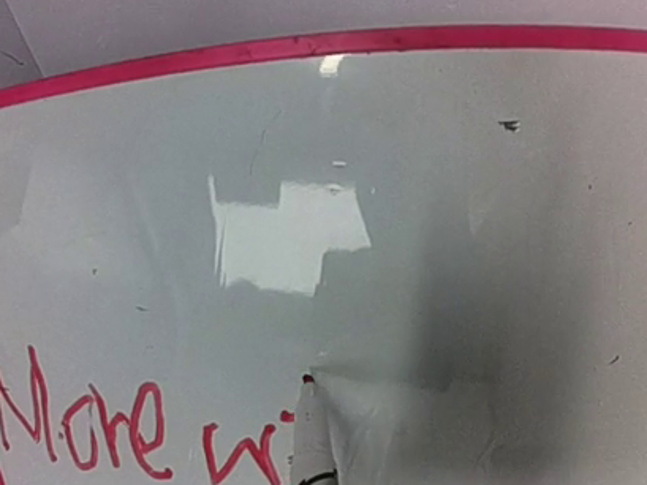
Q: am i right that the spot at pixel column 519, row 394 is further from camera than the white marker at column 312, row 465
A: yep
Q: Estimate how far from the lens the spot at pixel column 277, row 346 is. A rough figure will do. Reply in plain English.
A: Roughly 15 centimetres from the viewpoint.
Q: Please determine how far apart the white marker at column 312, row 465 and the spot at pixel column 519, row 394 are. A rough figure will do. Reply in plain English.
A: Looks like 6 centimetres.
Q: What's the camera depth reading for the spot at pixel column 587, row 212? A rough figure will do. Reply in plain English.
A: The depth is 13 centimetres.
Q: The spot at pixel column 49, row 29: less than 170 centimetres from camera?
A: yep
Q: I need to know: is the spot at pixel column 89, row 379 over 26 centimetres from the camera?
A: nope
